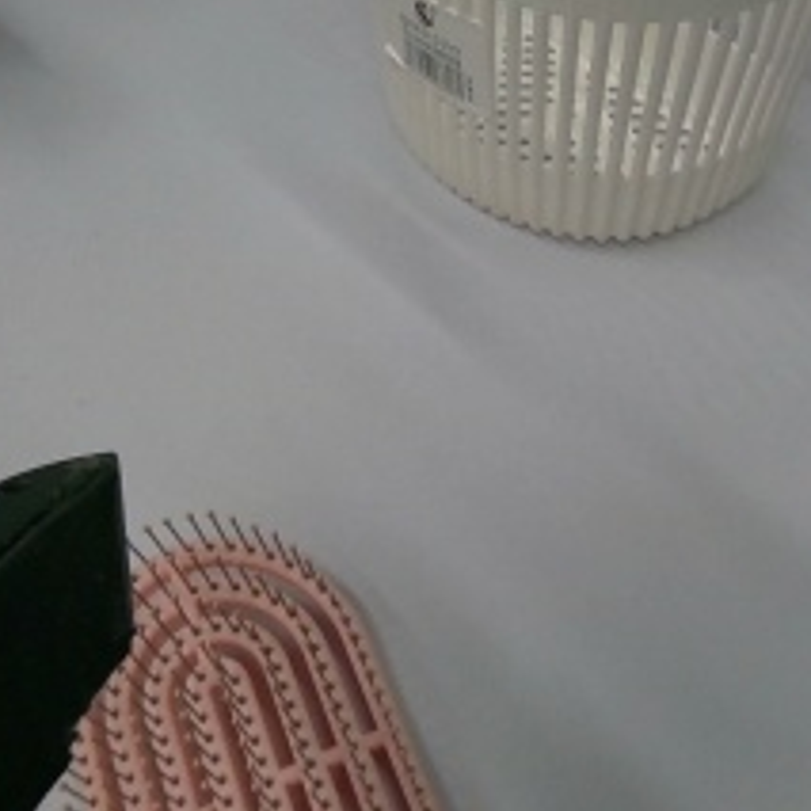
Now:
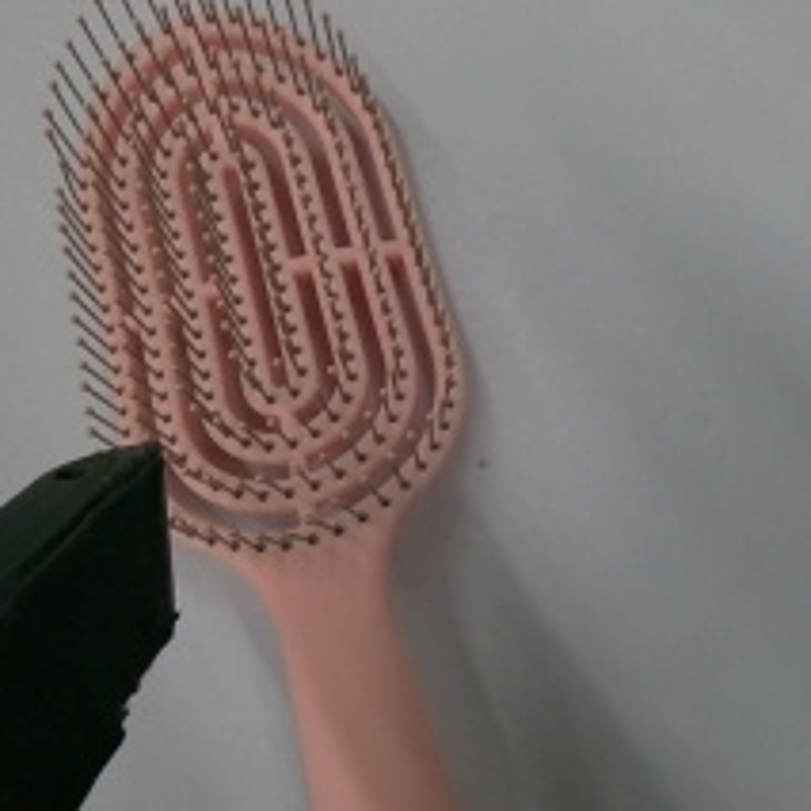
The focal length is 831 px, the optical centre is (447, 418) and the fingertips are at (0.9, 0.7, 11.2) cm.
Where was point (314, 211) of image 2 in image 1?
[297, 717]
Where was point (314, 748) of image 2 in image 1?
out of view
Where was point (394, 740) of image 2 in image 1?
out of view
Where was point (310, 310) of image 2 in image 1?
out of view
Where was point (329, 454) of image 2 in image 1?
out of view
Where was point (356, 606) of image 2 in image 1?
out of view
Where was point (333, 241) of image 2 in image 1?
[318, 745]
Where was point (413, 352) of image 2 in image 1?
out of view
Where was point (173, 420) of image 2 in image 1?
out of view
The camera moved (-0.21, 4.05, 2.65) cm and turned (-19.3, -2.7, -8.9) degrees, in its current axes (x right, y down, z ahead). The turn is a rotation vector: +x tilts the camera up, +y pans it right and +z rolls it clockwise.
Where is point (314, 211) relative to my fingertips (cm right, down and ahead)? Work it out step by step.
Match in image 1: (297, 717)
Lens distortion: small
With the camera's turn undone = (297, 717) rotated by (19.3, 2.7, 8.9) degrees = (324, 403)
Shift in y = 403 - 211 = 192 px
Pixels from centre = 403 - 418 = -15 px
Depth = (focal length · move down - pixels from centre · move ahead) / shift = (831 · 4.05 - (-15) · 2.65) / 192 = (3365.55 - (-39.75)) / 192 = 3405.3 / 192 = 17.7 cm
Right of the camera = (x - centre x) · depth / focal length = (314 - 447) · 17.7 / 831 = -2.8 cm
Down from the camera = (y - centre y) · depth / focal length = (211 - 418) · 17.7 / 831 = -4.4 cm
Offset = (right, down, depth) - fingertips = (-2.8, -4.4, 17.7) - (0.9, 0.7, 11.2) = (-3.7, -5.1, 6.5) cm
Between the fingers? no
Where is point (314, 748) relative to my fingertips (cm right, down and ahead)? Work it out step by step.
Match in image 1: out of view, so can't triangulate
Depth by eye ≈ 14.4 cm
Right of the camera = (x - centre x) · depth / focal length = (314 - 447) · 14.4 / 831 = -2.3 cm
Down from the camera = (y - centre y) · depth / focal length = (748 - 418) · 14.4 / 831 = 5.7 cm
Offset = (right, down, depth) - fingertips = (-2.3, 5.7, 14.4) - (0.9, 0.7, 11.2) = (-3.2, 5.0, 3.2) cm
Between the fingers? no
